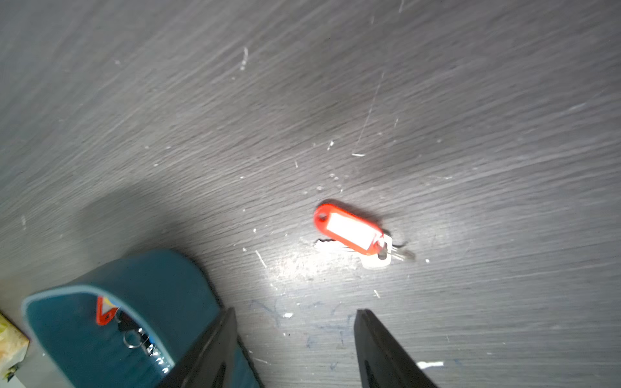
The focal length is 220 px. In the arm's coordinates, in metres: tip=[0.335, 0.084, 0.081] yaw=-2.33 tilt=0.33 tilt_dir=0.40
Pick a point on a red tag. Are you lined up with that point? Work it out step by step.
Red tag: at (346, 228)
Going straight down, the gripper lands at: (330, 240)
Error right in the picture ~ 0.011 m
Error up in the picture ~ 0.010 m
Picture right, in the arm's axes = (cos(yaw), sin(yaw)) = (cos(-2.33), sin(-2.33)) = (-0.688, -0.725)
Picture up, in the arm's axes = (-sin(yaw), cos(yaw)) = (0.725, -0.688)
Move = error right * picture right + error up * picture up = 0.011 * (-0.688, -0.725) + 0.010 * (0.725, -0.688) = (0.000, -0.015) m
New position = tip + move = (0.335, 0.084) + (0.000, -0.015) = (0.335, 0.069) m
Length of the move = sqrt(0.000**2 + (-0.015)**2) = 0.015 m
Lined up (within 0.02 m)? 0.015 < 0.02, so yes
